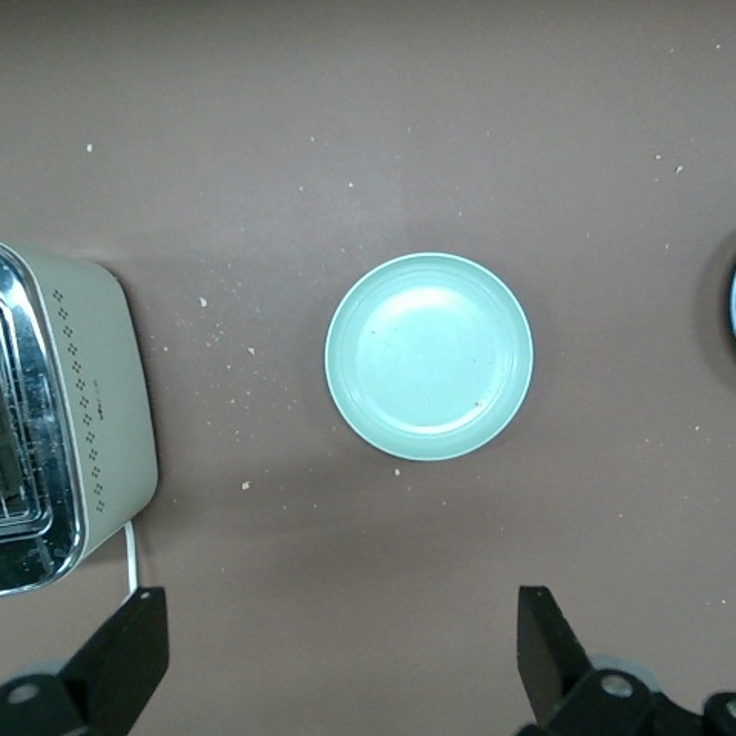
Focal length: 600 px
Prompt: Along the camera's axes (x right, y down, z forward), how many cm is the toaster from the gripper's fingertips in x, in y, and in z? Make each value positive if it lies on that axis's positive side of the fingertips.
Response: (-23.3, -8.8, 22.9)

